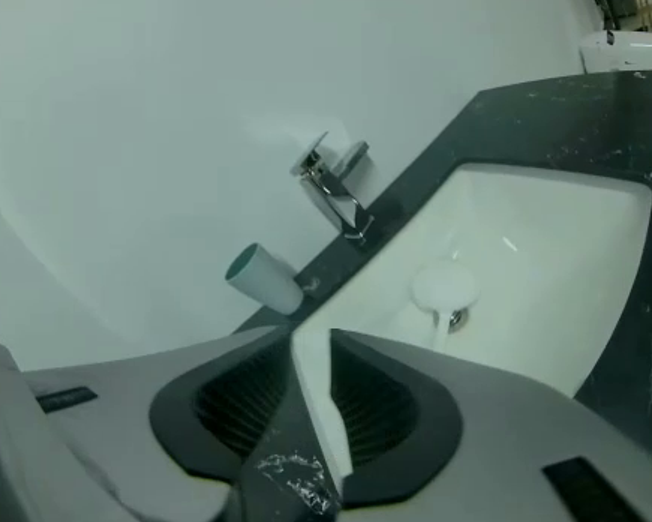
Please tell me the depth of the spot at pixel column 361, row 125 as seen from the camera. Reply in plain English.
It's 44.0 centimetres away.
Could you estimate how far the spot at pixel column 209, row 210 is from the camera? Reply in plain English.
The depth is 40.8 centimetres.
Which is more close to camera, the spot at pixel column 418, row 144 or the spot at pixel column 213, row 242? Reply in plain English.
I'd say the spot at pixel column 213, row 242.
